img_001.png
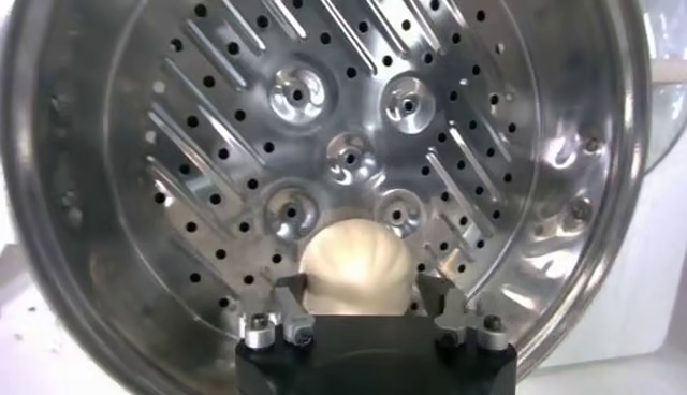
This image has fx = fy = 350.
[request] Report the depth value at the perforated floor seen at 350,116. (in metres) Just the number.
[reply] 0.225
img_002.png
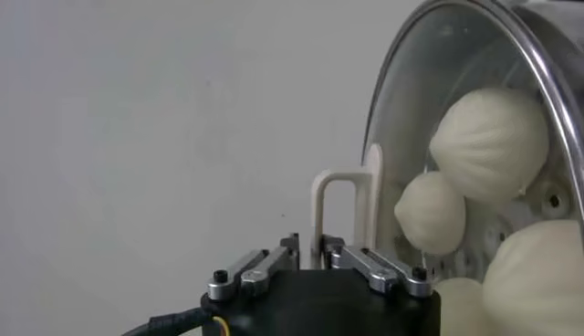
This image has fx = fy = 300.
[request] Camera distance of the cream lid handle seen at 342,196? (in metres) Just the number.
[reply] 0.530
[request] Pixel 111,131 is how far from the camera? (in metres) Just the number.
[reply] 0.522
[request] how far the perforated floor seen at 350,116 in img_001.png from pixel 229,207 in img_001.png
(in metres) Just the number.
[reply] 0.095
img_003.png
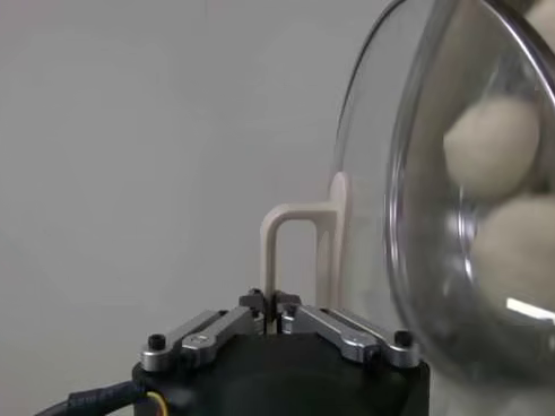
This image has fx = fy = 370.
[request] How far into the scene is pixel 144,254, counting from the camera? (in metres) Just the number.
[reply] 0.561
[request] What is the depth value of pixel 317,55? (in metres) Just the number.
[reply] 0.525
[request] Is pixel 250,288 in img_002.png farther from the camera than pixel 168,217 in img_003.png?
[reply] No.
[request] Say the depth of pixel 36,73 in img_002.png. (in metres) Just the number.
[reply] 0.511
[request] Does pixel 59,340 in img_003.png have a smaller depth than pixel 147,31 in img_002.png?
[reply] No.
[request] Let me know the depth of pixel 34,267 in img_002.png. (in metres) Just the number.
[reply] 0.558
